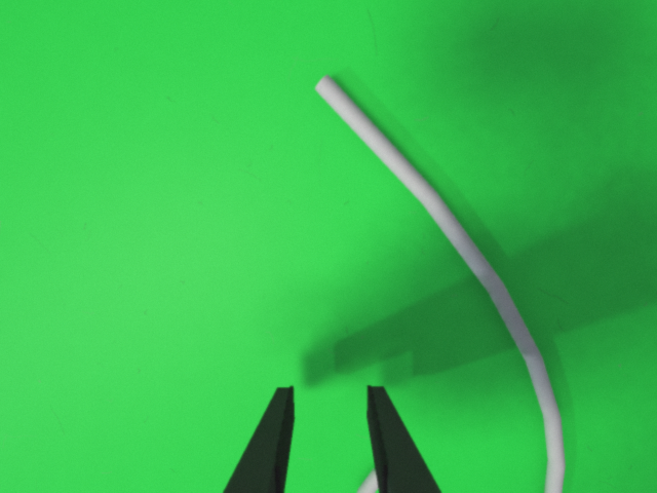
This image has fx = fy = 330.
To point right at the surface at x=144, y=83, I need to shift 6 centimeters left and 11 centimeters up.
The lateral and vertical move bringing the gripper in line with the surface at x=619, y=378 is 11 centimeters right and 0 centimeters up.
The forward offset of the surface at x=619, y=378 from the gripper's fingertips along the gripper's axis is 1 centimeter.
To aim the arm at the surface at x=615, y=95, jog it 9 centimeters right and 10 centimeters up.
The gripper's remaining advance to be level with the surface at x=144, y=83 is 1 centimeter.
